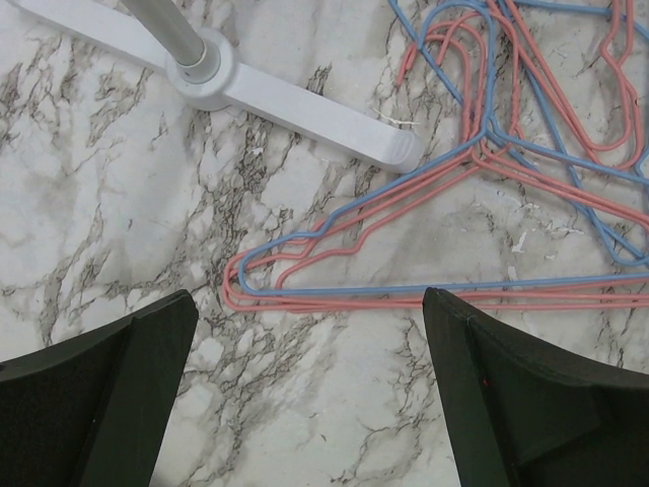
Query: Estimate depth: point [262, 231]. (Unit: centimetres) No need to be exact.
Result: 33
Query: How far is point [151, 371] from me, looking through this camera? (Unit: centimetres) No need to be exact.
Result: 11
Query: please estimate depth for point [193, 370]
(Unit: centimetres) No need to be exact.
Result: 33
